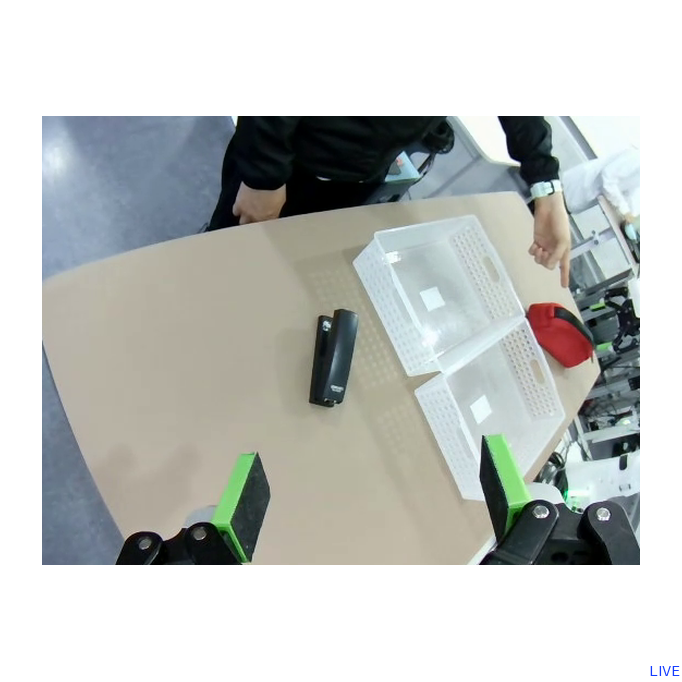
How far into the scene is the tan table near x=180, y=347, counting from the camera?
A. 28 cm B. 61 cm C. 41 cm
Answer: C.
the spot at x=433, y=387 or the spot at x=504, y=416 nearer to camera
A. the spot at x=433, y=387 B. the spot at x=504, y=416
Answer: A.
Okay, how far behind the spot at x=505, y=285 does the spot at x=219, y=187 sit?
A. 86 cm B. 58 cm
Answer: A.
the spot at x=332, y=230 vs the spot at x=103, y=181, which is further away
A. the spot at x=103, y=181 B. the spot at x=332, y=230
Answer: A.
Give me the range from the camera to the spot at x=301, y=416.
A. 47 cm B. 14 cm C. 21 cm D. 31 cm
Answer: A.
